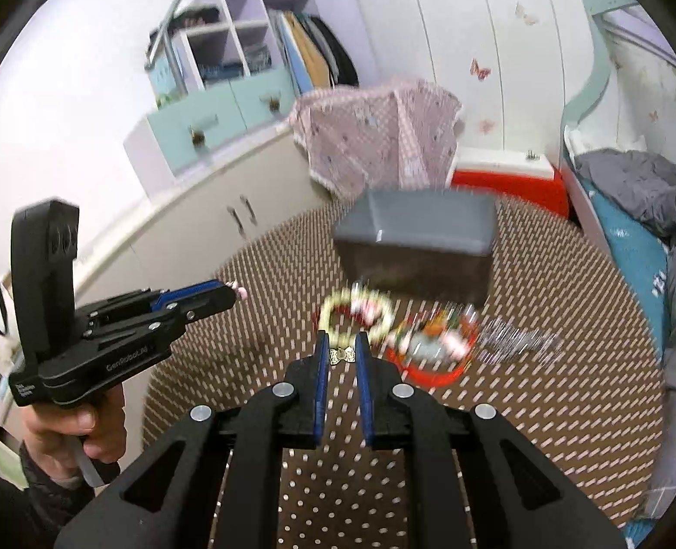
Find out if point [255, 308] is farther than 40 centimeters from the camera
no
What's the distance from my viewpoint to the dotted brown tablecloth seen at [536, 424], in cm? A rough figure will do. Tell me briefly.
That's 13 centimeters.
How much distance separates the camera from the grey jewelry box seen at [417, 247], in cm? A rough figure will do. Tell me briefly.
It's about 20 centimeters away.
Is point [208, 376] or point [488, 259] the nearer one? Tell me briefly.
Should be point [488, 259].
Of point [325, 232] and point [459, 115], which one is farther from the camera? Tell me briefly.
Farther: point [459, 115]
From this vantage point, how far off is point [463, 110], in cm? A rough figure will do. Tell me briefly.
About 120 centimeters.
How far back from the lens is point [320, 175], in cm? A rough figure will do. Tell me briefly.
Approximately 114 centimeters.
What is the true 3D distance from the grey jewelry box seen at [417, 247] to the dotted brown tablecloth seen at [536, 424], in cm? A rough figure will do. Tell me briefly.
Close to 17 centimeters.
